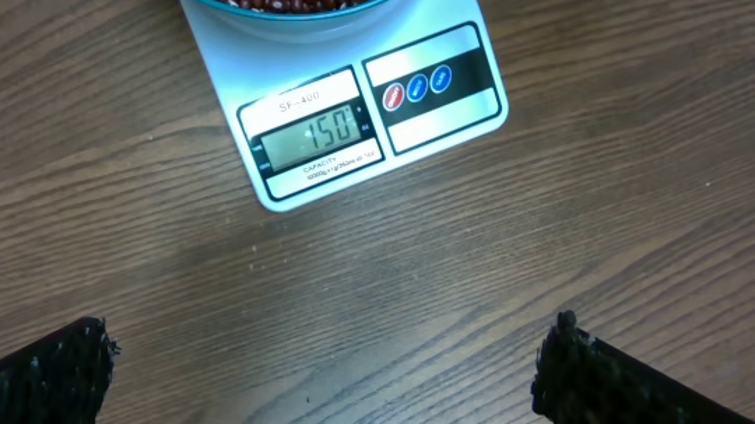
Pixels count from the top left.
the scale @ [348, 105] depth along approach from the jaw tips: 17.3 centimeters
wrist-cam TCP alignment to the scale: 0.9 centimeters to the right, 0.1 centimeters up
